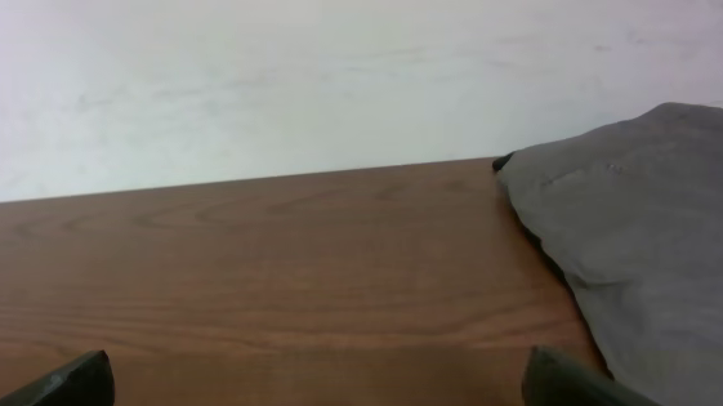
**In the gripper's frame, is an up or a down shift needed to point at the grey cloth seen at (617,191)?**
down

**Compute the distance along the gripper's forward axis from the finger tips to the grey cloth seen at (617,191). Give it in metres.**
roughly 0.282 metres

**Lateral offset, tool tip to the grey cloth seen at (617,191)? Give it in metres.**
0.270 metres to the right

